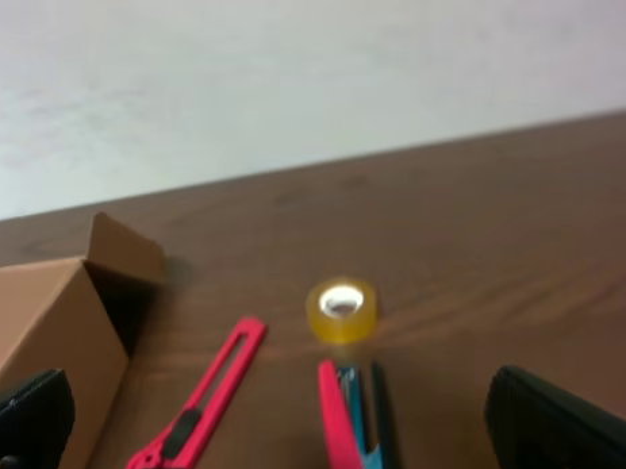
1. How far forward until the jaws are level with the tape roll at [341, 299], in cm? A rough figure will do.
23 centimeters
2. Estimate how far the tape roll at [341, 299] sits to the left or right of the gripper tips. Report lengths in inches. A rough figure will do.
2 inches to the right
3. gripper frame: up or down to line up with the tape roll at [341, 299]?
down
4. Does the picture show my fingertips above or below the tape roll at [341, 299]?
below
